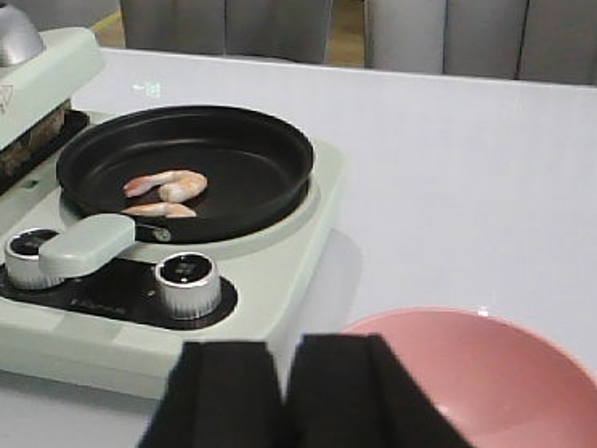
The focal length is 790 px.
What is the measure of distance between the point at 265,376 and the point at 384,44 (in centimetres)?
116.9

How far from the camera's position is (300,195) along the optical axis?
0.484 metres

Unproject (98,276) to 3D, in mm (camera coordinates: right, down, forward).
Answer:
(-106, 28, 418)

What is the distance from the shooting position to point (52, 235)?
416 mm

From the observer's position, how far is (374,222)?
1.932ft

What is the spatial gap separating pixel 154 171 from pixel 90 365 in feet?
0.595

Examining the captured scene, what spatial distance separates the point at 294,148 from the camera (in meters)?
0.532

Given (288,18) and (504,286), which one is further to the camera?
(288,18)

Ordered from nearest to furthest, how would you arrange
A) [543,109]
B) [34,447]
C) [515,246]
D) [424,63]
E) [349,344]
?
[349,344] < [34,447] < [515,246] < [543,109] < [424,63]

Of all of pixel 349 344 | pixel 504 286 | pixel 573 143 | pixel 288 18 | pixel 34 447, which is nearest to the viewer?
pixel 349 344

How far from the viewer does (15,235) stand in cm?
45.4

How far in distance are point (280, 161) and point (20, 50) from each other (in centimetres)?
18.4

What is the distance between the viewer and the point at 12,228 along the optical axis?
1.507 ft

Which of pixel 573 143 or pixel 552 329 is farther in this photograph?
pixel 573 143

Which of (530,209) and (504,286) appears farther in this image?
(530,209)

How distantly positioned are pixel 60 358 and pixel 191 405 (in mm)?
315

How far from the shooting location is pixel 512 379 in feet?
1.276

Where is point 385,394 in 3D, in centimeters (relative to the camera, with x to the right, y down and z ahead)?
(1.0, 2.0, 9.6)

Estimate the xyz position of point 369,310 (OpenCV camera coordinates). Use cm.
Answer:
(4.4, 5.4, 49.8)

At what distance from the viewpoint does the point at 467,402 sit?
398 mm

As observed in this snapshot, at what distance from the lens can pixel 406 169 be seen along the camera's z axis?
26.12 inches

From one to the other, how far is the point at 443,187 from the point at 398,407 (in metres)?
0.560

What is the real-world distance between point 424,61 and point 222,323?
95.4cm
